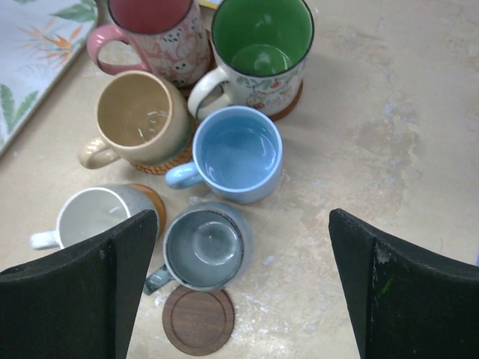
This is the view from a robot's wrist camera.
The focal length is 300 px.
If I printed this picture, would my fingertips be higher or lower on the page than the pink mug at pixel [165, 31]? lower
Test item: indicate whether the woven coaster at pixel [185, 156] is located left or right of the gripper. left
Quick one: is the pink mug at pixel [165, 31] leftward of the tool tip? yes
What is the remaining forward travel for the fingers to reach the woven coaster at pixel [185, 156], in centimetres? approx. 18.0 cm
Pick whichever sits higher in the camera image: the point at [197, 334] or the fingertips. the fingertips
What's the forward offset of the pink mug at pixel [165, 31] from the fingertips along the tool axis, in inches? approx. 8.1 in
